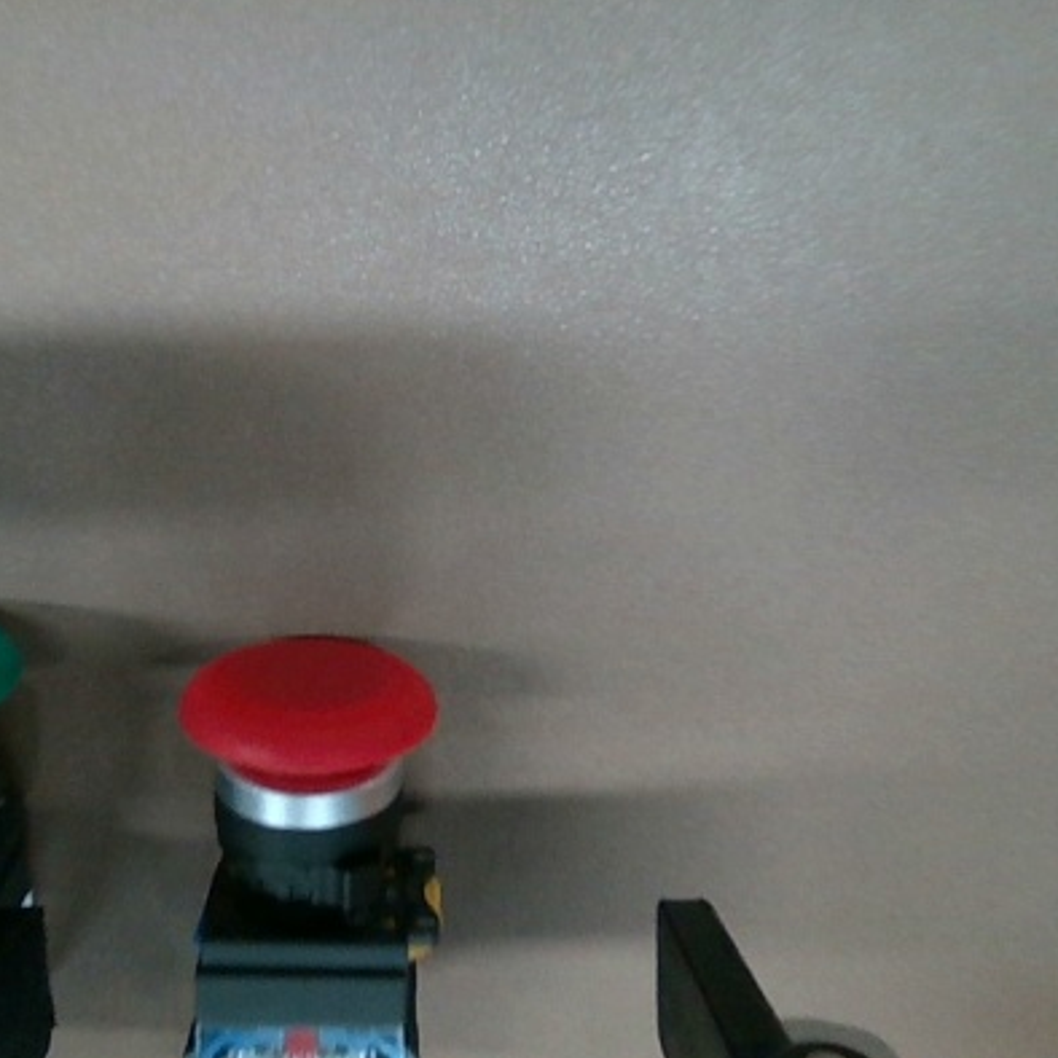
Prompt: Can you estimate how long the red button at column 310, row 715 is in centimetres?
Response: 3.9

Prompt: In this picture, how far from the camera is the red button at column 310, row 715 in centimetres?
Response: 15.7

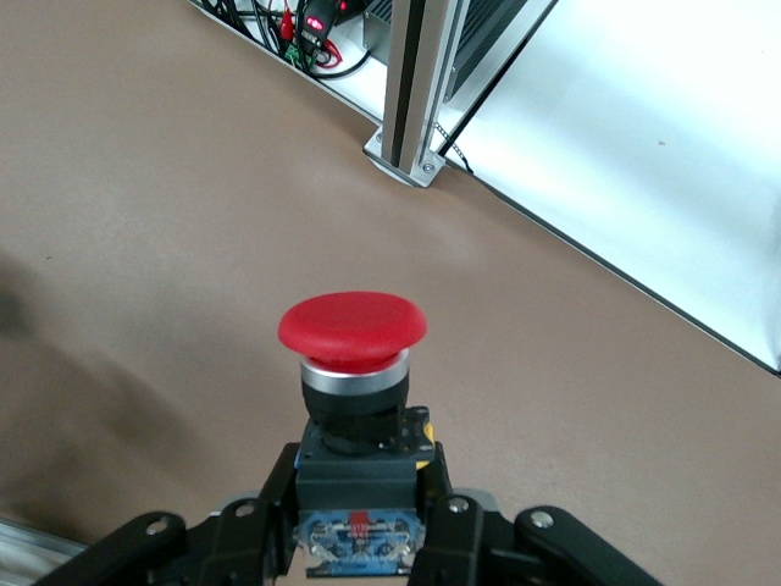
Prompt: In this picture, how far from the camera is the red button at column 350, row 332 in centimetres?
Response: 12.3

